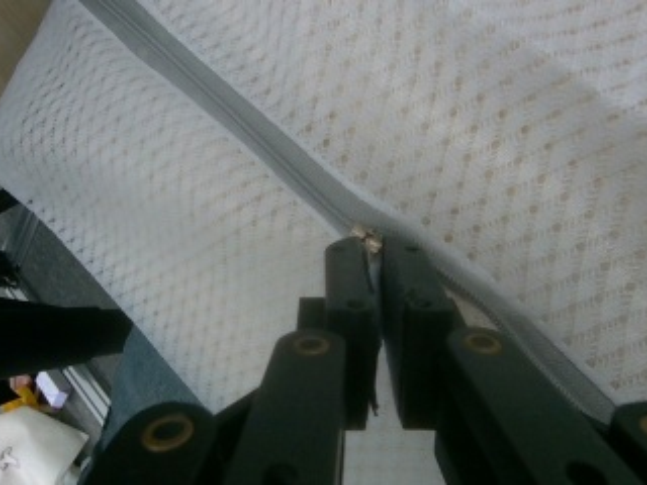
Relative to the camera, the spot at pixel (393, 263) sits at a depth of 92 mm.
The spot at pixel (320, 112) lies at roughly 141 mm from the camera.
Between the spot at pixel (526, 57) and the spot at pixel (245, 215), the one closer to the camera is the spot at pixel (526, 57).
